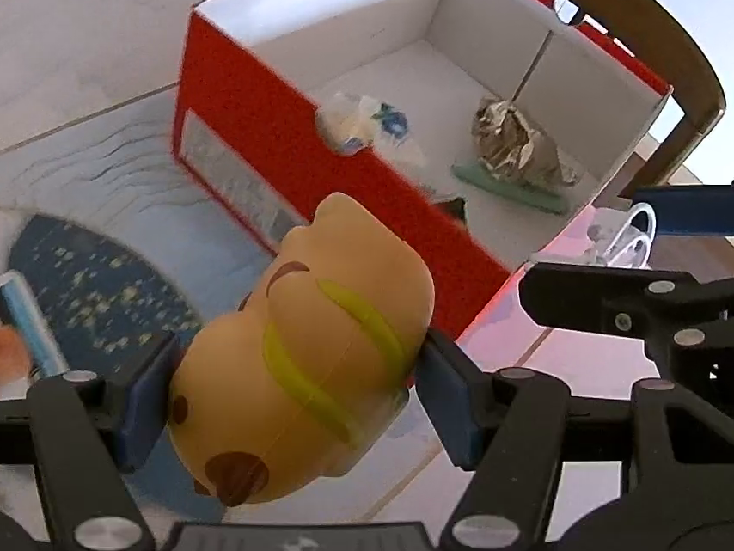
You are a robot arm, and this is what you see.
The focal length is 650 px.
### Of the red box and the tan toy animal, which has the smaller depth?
the tan toy animal

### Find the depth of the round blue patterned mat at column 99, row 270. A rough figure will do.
13 in

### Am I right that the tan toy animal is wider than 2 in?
no

